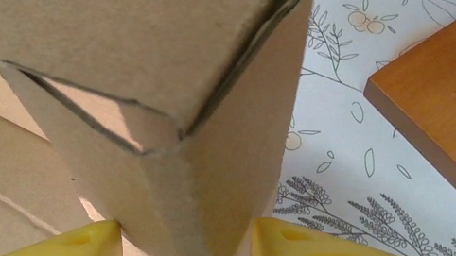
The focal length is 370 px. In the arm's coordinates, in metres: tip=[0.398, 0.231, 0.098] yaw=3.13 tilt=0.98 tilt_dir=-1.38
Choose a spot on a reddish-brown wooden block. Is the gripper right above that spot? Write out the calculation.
Reddish-brown wooden block: pixel (434, 106)
Where the gripper would land: (186, 236)
Offset right in the picture ≈ 0.088 m
Offset up in the picture ≈ 0.053 m
Picture right, in the arm's axes = (cos(yaw), sin(yaw)) = (cos(3.13), sin(3.13)) = (-1.000, 0.012)
Picture up, in the arm's axes = (-sin(yaw), cos(yaw)) = (-0.012, -1.000)
Move = offset right × picture right + offset up × picture up = 0.088 × (-1.000, 0.012) + 0.053 × (-0.012, -1.000) = (-0.089, -0.052) m
New position = tip + move = (0.398, 0.231) + (-0.089, -0.052) = (0.309, 0.179) m
Distance to move = √((-0.089)² + (-0.052)²) = 0.103 m
Lined up (within 0.02 m)? 0.103 ≥ 0.02, so no
